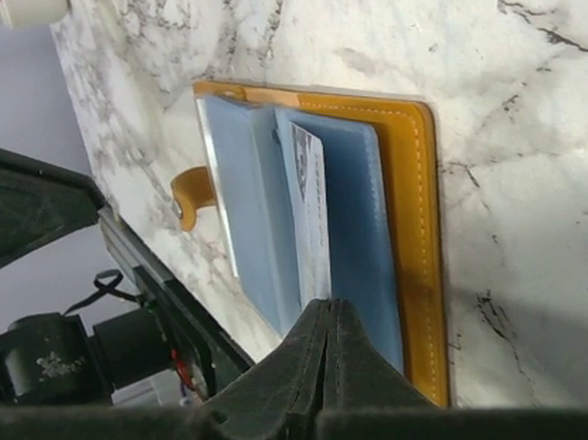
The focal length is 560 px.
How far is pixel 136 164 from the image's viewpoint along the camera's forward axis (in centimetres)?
45.6

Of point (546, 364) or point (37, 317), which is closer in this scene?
point (546, 364)

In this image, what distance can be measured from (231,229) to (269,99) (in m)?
0.077

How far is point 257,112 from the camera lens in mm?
198

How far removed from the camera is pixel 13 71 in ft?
2.199

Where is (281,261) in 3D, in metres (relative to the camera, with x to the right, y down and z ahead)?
(-0.005, 0.016, 0.214)

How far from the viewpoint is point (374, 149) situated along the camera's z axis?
0.469ft

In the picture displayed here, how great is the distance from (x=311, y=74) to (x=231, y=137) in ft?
0.177

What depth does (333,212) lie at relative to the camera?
0.170 meters

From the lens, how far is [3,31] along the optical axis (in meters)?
0.655

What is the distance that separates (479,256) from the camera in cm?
13.3

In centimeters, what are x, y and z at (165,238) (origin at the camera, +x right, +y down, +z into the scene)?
(-10.1, 1.5, 45.2)

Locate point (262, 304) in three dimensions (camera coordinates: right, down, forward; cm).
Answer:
(-1.3, 3.7, 24.3)

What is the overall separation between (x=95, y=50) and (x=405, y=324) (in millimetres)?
388

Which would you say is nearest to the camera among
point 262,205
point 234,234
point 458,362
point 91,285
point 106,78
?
point 458,362

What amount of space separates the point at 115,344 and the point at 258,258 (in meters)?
0.306

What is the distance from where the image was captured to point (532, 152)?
4.32 inches

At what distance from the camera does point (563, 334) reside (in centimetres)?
11.6

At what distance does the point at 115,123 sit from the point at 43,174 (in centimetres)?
27.7

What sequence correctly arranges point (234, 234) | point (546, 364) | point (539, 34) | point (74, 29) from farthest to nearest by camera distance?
point (74, 29) > point (234, 234) > point (546, 364) > point (539, 34)

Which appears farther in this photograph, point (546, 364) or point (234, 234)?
point (234, 234)

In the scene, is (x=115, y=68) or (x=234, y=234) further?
(x=115, y=68)

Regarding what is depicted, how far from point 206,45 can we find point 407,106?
14.0 centimetres
